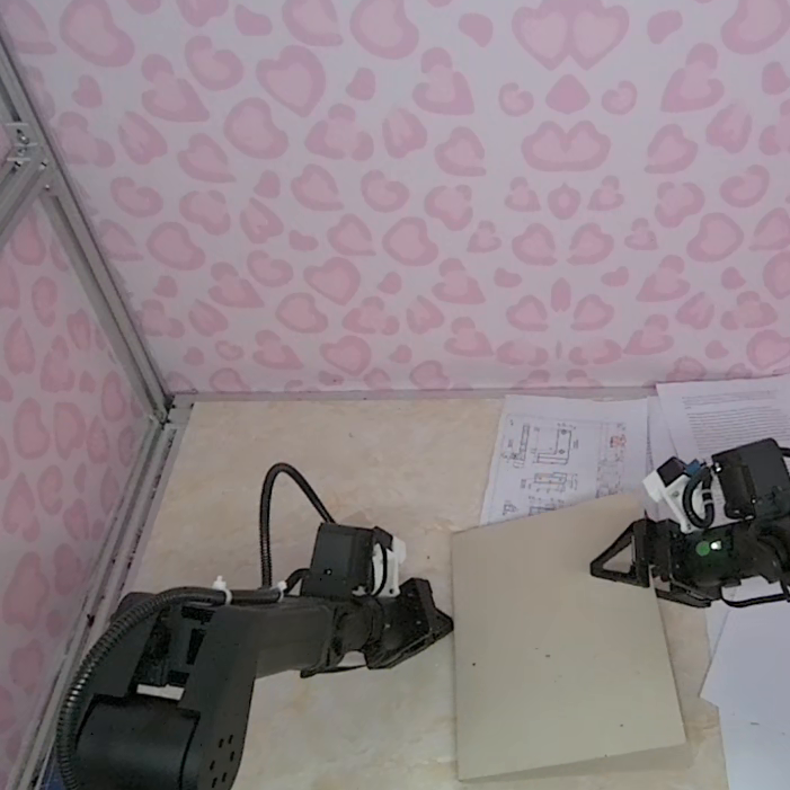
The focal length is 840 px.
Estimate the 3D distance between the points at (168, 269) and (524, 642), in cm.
66.6
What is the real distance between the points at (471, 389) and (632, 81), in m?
0.497
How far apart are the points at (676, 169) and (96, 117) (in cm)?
66.5
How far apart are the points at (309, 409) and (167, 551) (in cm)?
28.3
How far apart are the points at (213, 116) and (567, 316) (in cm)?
50.2
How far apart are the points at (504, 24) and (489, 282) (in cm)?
32.5
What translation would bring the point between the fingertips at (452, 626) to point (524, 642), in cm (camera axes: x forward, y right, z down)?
-2.0, 8.4, 1.6
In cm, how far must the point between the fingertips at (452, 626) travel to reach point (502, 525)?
16.0
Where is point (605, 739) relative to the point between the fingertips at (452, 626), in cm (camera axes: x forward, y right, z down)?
-8.6, 17.1, 10.6
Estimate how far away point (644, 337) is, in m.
1.195
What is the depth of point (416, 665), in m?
0.941
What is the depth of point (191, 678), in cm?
51.8
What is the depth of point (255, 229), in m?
1.064
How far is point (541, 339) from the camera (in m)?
1.196
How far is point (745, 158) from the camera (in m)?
0.991
